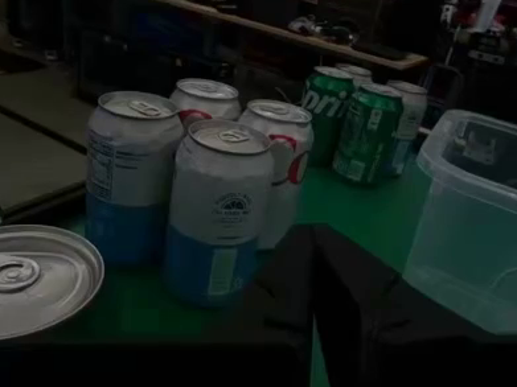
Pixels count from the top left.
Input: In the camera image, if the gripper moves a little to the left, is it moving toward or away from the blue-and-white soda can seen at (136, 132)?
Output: toward
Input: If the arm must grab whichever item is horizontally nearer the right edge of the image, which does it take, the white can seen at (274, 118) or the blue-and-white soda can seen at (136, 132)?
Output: the white can
